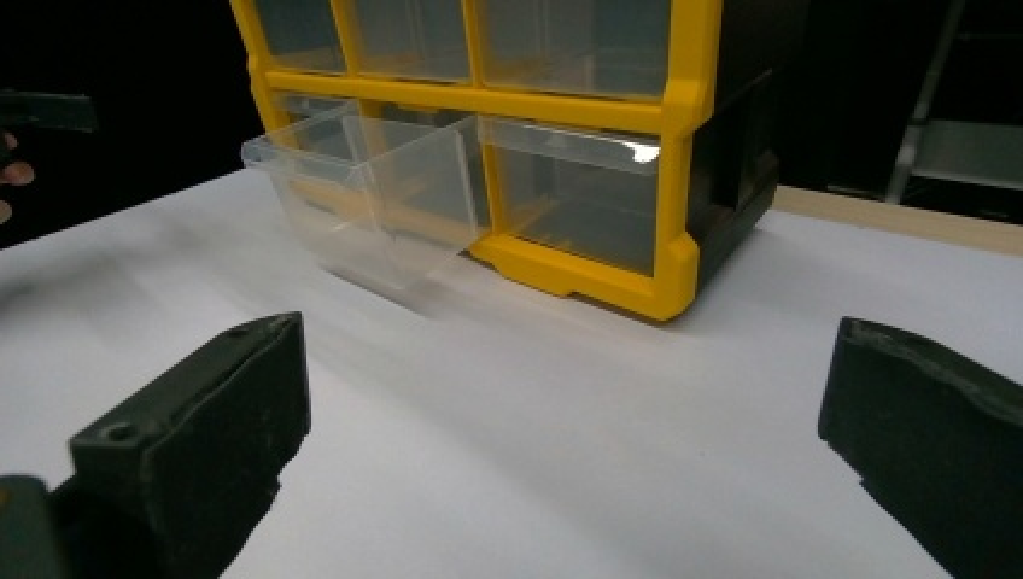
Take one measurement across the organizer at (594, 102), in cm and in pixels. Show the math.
True size ≈ 33.5 cm
Edges: (247, 160), (775, 160)
Apparent size = 775 - 247 = 528 px
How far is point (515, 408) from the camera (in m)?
0.255
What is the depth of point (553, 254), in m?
0.329
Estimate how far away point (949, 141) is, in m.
1.467
